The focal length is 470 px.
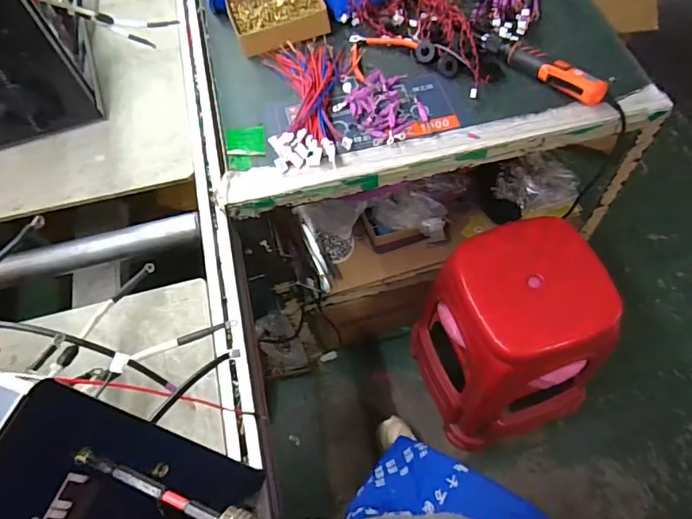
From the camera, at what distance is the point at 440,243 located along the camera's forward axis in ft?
3.738

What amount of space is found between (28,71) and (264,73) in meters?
0.364

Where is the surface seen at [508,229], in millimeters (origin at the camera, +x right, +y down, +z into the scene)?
(327, -60, 923)

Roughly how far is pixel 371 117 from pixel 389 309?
67.2 centimetres

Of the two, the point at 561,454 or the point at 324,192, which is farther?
the point at 561,454

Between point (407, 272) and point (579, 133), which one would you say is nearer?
point (579, 133)

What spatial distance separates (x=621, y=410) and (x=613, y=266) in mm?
486

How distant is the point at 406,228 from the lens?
107.7 centimetres

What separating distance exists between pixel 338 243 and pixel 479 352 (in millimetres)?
437

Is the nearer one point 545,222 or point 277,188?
point 277,188

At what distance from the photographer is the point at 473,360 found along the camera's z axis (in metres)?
0.916

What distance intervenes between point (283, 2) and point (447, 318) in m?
0.683

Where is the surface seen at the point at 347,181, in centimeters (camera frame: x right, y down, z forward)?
(0.5, -12.4, 76.8)

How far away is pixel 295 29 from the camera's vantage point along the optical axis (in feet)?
2.952

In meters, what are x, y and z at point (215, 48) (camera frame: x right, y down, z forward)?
(-0.239, -0.393, 0.929)

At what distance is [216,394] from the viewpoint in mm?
625

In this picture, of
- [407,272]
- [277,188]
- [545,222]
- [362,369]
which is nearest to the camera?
[277,188]

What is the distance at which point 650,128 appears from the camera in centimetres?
82.7

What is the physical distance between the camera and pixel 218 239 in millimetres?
762

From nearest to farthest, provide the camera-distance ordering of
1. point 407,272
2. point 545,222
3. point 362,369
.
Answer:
point 545,222, point 407,272, point 362,369

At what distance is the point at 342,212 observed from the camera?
3.579ft

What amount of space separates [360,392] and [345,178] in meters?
0.757

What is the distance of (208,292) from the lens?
27.66 inches
